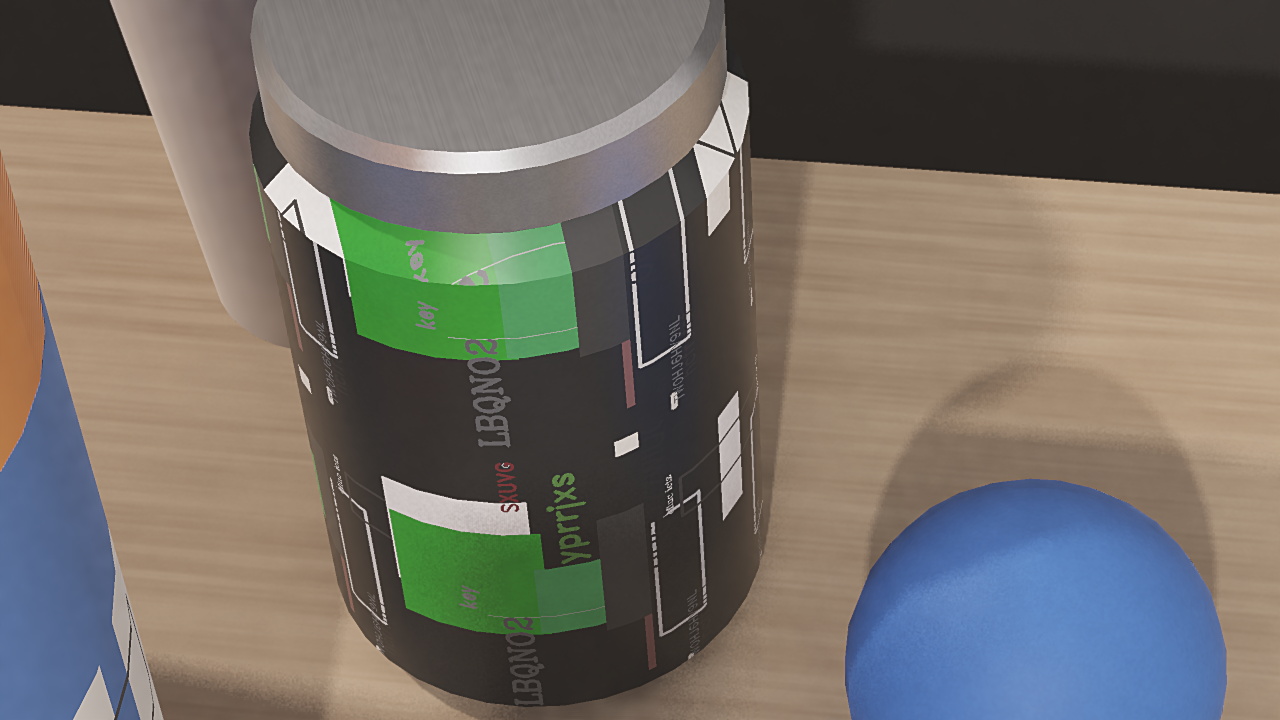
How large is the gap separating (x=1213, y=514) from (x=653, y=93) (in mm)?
152

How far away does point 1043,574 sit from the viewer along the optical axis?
41.7 centimetres

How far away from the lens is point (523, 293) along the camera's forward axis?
401mm

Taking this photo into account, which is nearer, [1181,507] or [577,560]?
[577,560]

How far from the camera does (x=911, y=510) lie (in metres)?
0.500

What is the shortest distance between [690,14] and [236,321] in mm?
162

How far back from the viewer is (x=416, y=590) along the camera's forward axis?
455mm

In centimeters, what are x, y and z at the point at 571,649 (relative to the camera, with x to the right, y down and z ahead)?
(-1.1, 4.5, 45.8)

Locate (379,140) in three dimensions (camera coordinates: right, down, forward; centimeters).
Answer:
(-3.5, -2.9, 39.1)

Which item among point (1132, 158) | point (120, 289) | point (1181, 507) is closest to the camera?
point (1181, 507)

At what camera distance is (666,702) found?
1.558ft

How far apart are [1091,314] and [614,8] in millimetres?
155

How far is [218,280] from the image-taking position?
53.3cm

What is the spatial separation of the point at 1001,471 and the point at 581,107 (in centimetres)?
14.2

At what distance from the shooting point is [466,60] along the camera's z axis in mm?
401

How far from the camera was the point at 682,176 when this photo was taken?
1.337ft

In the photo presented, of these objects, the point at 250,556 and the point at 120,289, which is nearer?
the point at 250,556

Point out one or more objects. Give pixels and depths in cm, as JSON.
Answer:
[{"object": "jar", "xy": [520, 327], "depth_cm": 40.5}]
